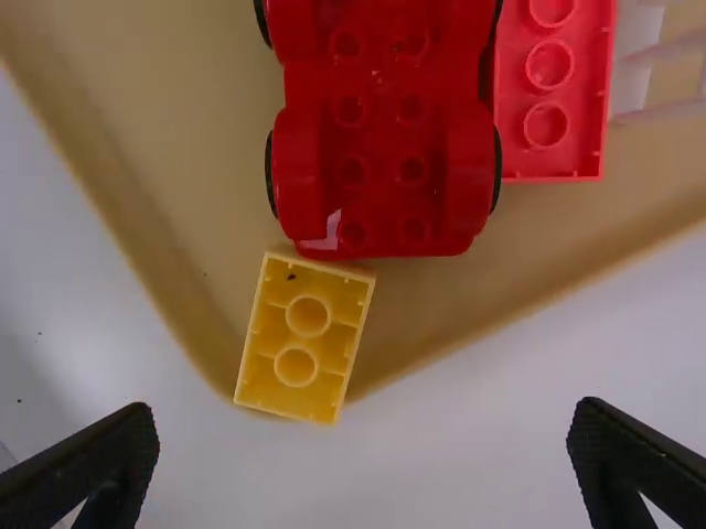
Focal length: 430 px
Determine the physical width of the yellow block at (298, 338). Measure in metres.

Around 0.034 metres across.

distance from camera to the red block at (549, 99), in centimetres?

Close to 11.5 centimetres.

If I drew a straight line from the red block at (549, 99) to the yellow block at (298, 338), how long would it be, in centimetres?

9.8 centimetres

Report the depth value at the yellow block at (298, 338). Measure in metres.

It's about 0.130 metres away.

